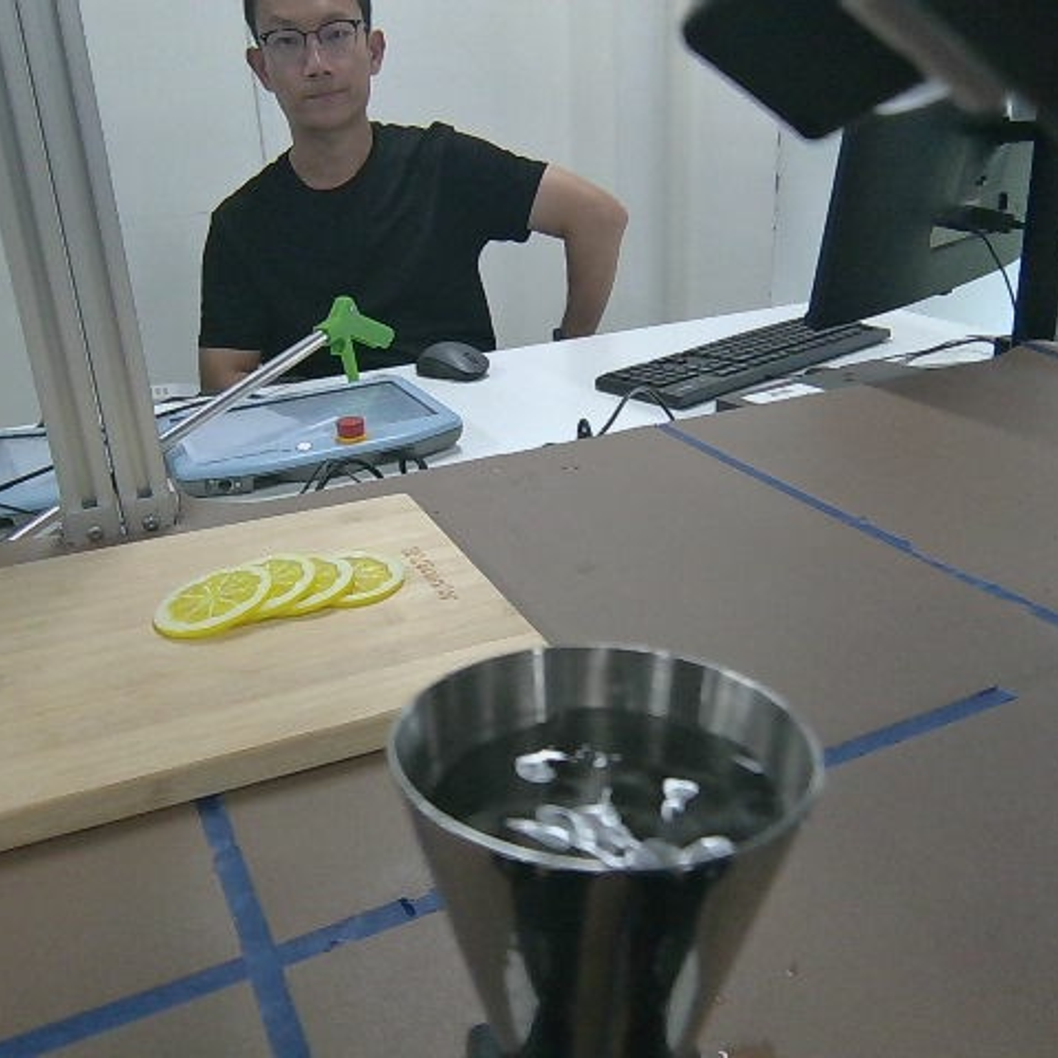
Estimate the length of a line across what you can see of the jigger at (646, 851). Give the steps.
Actual size ≈ 3.8 cm
Opposite edges: (424, 851), (785, 851)
Apparent size = 785 - 424 = 361 px
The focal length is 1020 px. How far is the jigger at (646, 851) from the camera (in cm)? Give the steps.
Distance = focal length * actual size / apparent size = 1020 * 3.8 / 361 = 10.7 cm
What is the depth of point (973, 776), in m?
0.393
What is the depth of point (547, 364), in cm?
140.2
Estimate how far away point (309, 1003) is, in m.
0.308
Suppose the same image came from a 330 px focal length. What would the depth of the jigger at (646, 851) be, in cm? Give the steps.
Distance = focal length * actual size / apparent size = 330 * 3.8 / 361 = 3.5 cm
